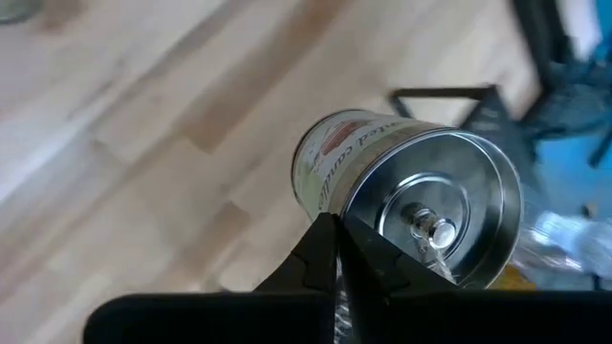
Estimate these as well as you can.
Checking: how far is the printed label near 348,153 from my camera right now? About 118 mm from the camera.
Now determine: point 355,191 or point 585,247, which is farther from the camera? Point 585,247 sits farther back.
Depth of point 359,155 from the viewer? The depth is 113 mm.
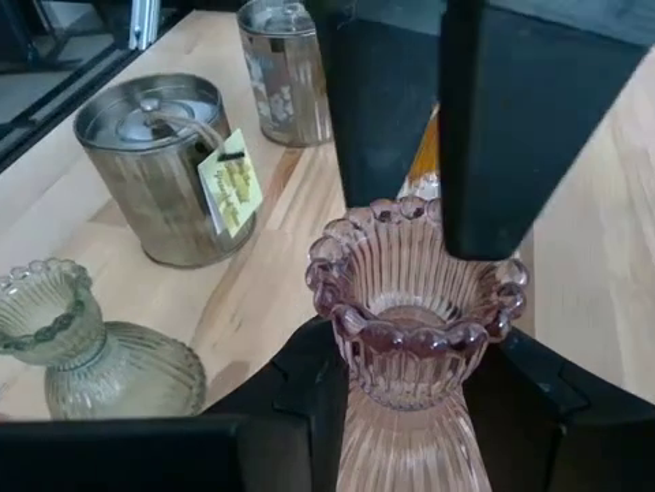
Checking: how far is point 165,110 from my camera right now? About 250 mm from the camera.
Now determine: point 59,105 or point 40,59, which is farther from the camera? Point 40,59 sits farther back.
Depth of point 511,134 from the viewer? The depth is 61 mm.
